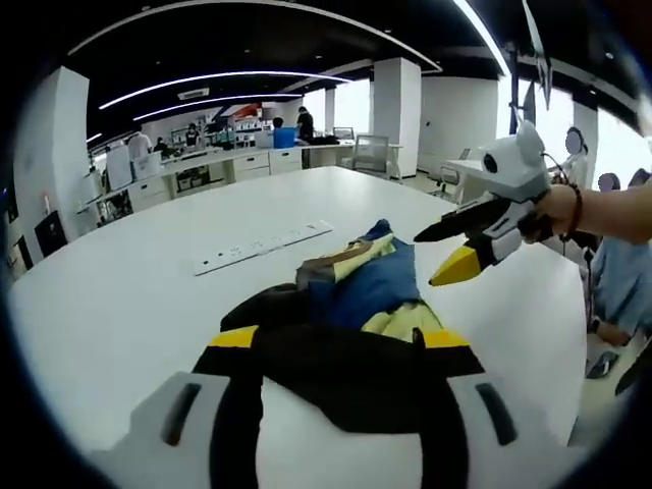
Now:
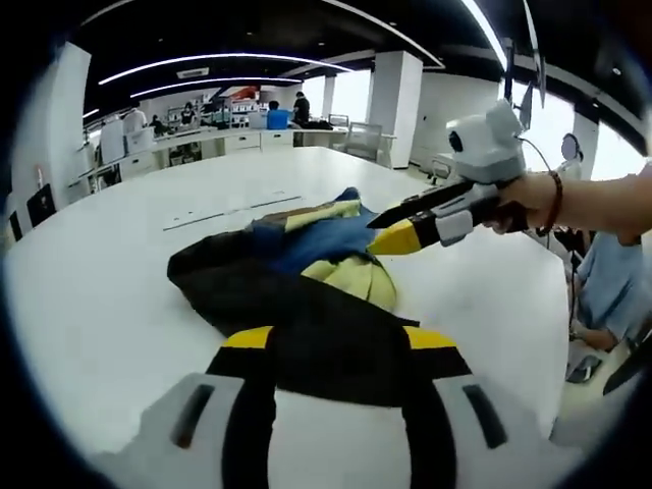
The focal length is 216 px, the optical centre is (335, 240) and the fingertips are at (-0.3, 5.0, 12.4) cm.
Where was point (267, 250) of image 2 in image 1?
[322, 305]
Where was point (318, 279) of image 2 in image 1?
[377, 332]
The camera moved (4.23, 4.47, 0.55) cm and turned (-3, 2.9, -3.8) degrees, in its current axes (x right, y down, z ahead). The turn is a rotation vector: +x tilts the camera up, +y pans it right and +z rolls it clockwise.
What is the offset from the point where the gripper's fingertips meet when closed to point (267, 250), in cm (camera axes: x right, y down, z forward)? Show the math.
In image 1: (322, 305)
Lens distortion: small
Without the rotation = (322, 305) rotated by (3, -2.9, 3.8) degrees = (307, 292)
Shift in y = 292 - 250 = 42 px
Pixels from centre = 292 - 240 = 52 px
Depth = (focal length * move down - pixels from centre * move ahead) / shift = (216 * 4.47 - 52 * 0.55) / 42 = (965.52 - 28.6) / 42 = 936.92 / 42 = 22.3 cm
Right of the camera ~ -7.3 cm
Down from the camera ~ 1.1 cm
From the fingertips = (right, down, depth) - fingertips = (-7.3, 1.1, 22.3) - (-0.3, 5.0, 12.4) = (-7.0, -3.9, 9.9) cm
Is that point where the fingertips would close? no
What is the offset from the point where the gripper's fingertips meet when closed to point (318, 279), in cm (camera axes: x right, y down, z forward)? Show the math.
In image 1: (377, 332)
Lens distortion: too large to triangulate
Depth ~ 19.3 cm
Right of the camera = (x - centre x) * depth / focal length = (318 - 335) * 19.3 / 216 = -1.5 cm
Down from the camera = (y - centre y) * depth / focal length = (279 - 240) * 19.3 / 216 = 3.5 cm
From the fingertips = (right, down, depth) - fingertips = (-1.5, 3.5, 19.3) - (-0.3, 5.0, 12.4) = (-1.2, -1.5, 6.9) cm
Is that point where the fingertips would close? no
